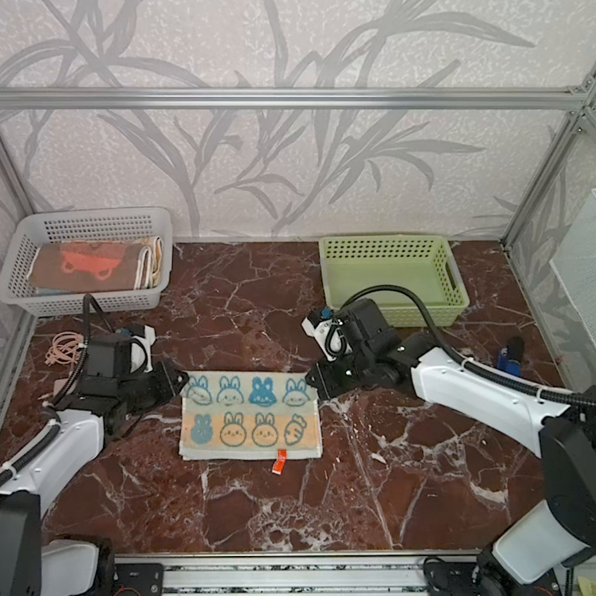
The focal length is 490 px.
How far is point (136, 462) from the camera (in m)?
0.892
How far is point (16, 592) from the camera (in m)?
0.419
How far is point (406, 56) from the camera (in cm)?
93.4
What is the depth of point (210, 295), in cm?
114.1
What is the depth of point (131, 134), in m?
1.056
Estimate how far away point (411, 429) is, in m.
0.935
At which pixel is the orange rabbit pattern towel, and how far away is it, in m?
(150, 267), 1.103 m
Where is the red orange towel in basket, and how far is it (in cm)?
(76, 266), 110.8 cm
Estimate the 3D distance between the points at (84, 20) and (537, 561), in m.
1.076
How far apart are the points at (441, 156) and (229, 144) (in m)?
0.480
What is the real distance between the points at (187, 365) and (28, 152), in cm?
58.9
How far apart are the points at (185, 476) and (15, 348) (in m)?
0.501
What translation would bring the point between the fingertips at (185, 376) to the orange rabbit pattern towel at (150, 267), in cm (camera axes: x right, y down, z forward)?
-10.9, -20.8, 20.2
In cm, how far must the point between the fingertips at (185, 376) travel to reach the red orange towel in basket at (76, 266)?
40.6
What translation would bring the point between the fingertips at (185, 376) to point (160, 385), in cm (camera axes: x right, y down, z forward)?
-2.7, -0.5, -10.0
